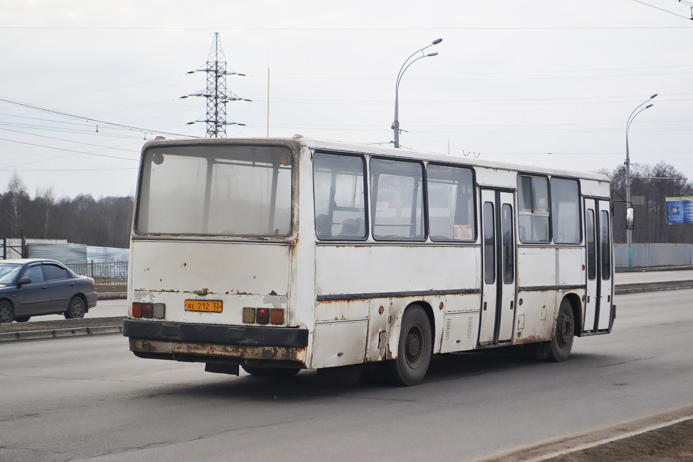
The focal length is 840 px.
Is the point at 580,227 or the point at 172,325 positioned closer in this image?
the point at 172,325

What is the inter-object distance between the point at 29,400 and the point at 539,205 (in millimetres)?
8223

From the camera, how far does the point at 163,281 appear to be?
31.3ft

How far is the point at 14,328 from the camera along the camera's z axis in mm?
17172

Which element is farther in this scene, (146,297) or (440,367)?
(440,367)

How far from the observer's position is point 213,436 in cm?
729

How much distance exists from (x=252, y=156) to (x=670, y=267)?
2797 inches

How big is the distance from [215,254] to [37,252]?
4967 cm

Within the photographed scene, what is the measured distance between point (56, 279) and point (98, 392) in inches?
504

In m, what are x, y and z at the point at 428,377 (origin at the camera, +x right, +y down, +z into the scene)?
(1.14, 2.04, 11.66)

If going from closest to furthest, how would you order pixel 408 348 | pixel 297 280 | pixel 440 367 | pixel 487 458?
pixel 487 458, pixel 297 280, pixel 408 348, pixel 440 367

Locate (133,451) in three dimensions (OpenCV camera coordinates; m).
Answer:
(-1.69, 1.75, 6.64)

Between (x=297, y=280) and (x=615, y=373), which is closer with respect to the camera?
(x=297, y=280)

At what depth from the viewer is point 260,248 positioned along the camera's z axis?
9.12 metres

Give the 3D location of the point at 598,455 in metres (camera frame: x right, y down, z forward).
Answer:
(1.97, 1.76, 6.56)

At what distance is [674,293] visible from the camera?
3500cm

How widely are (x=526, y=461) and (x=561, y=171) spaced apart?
8.63 meters

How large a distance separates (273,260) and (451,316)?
3276mm

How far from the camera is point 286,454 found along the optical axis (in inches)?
262

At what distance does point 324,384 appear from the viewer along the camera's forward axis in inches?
420

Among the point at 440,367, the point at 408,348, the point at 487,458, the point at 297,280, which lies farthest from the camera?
the point at 440,367

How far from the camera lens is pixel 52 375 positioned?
11203 millimetres

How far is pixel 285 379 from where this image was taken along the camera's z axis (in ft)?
36.2
